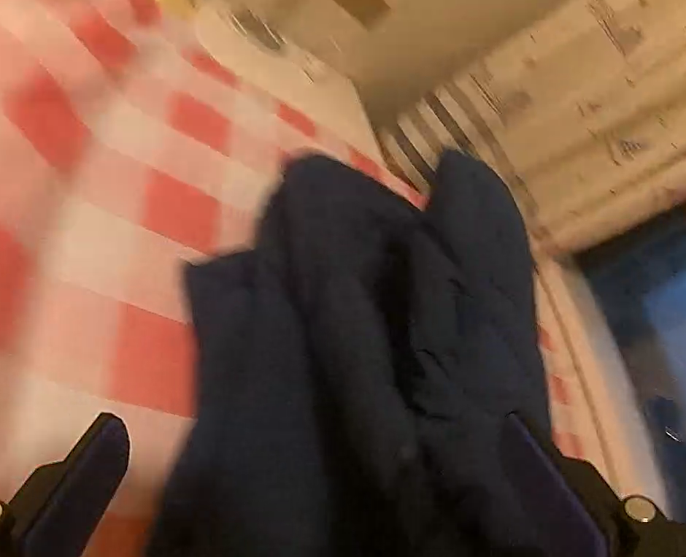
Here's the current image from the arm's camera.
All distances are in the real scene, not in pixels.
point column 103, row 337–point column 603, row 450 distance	31.3 inches
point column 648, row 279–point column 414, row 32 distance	40.4 inches
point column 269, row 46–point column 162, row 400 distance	37.5 inches
